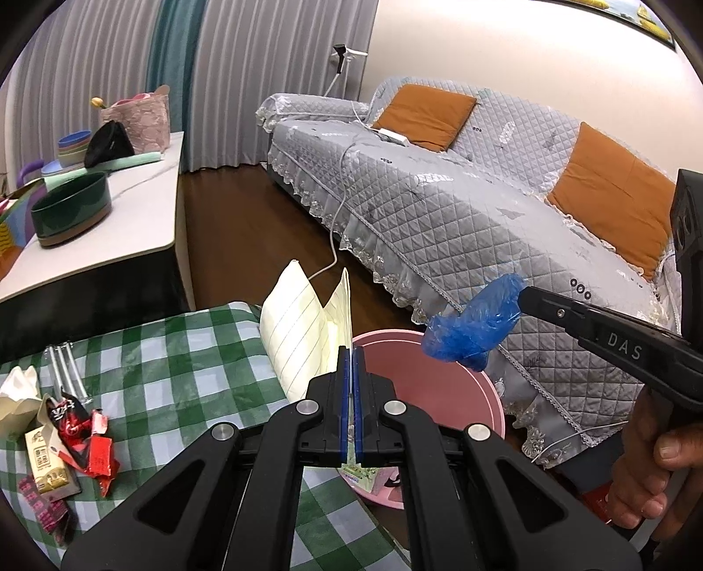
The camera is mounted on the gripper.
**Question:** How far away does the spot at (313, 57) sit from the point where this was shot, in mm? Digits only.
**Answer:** 1559

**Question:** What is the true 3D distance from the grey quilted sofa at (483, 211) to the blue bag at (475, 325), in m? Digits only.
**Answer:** 0.416

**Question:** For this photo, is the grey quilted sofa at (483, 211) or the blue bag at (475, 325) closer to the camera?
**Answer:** blue bag

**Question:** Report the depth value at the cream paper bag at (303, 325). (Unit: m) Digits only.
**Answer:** 0.146

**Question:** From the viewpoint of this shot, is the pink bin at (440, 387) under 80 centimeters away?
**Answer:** yes

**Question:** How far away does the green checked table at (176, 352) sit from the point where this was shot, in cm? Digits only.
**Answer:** 24.1

